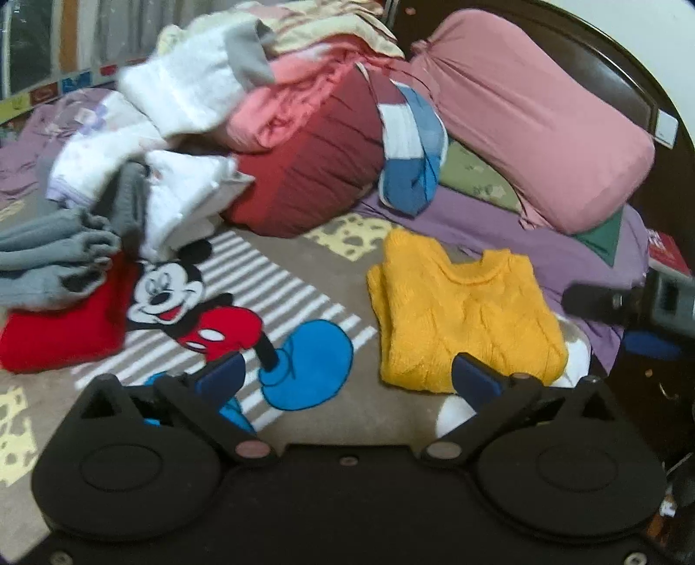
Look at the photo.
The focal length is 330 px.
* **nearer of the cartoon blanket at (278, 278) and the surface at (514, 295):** The surface at (514, 295)
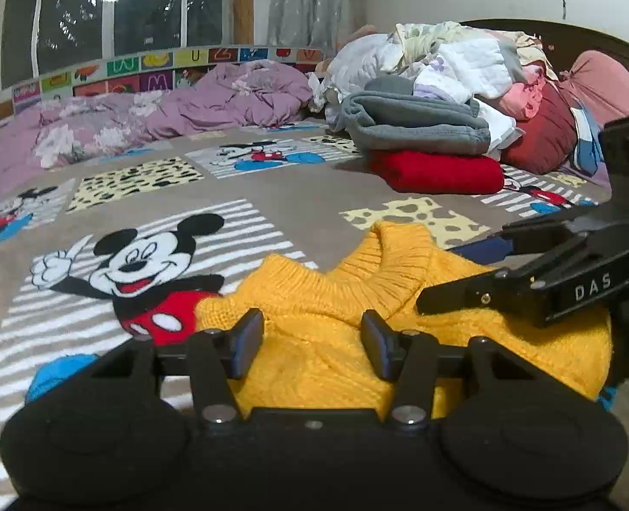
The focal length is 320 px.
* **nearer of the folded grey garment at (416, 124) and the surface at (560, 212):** The surface at (560, 212)
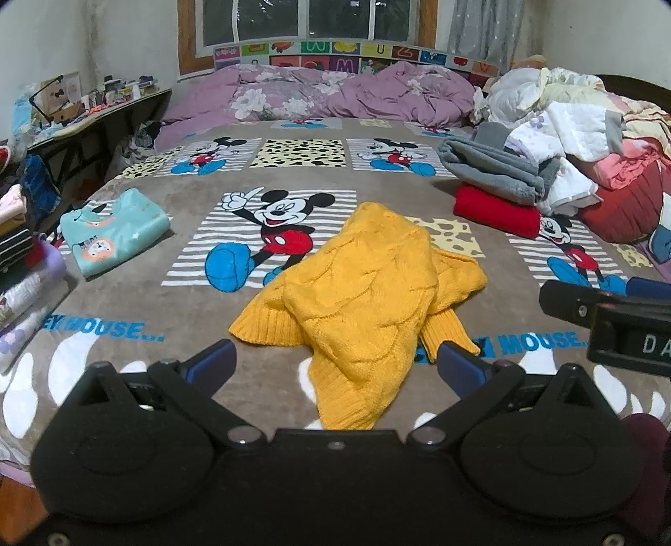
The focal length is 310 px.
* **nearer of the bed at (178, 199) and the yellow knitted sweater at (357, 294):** The yellow knitted sweater
